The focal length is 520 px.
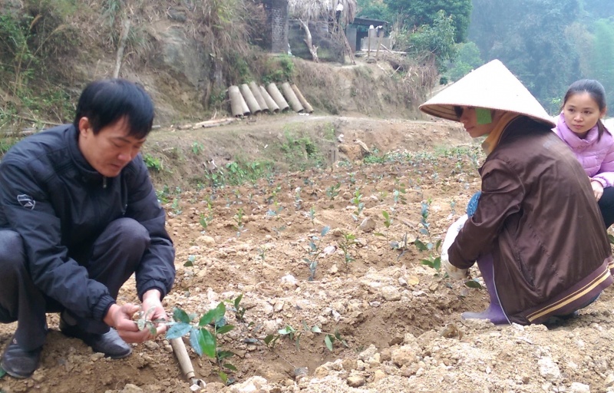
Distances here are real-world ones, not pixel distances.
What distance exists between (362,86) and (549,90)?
27.5 m

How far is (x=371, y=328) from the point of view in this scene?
8.45 feet

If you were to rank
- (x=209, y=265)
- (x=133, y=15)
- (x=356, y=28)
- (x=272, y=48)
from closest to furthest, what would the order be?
(x=209, y=265) → (x=133, y=15) → (x=272, y=48) → (x=356, y=28)

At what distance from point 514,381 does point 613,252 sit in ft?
7.76

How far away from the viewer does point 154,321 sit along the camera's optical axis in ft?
5.84

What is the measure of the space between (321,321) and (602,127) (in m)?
2.04

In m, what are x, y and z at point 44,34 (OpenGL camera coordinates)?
(-4.86, 2.98, -9.52)

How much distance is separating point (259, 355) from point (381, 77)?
18.6 meters

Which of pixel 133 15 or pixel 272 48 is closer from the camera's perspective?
pixel 133 15

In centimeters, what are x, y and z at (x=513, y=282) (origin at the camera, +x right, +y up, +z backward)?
(92, -38, -230)

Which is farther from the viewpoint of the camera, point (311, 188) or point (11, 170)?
point (311, 188)

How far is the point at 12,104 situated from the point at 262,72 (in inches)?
309

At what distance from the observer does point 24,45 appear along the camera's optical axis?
902cm

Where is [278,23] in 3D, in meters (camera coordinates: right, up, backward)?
(-0.94, 5.65, -16.83)

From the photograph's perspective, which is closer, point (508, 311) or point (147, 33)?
point (508, 311)

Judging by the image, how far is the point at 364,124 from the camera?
1477 cm

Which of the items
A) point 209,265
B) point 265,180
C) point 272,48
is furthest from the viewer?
point 272,48

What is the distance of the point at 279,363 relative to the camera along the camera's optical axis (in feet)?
7.73

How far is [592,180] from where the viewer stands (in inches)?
118

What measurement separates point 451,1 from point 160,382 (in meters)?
25.5

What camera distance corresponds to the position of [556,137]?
2334 millimetres

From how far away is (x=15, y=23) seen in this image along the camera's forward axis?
29.5 ft

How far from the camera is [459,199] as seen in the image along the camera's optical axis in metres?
4.98
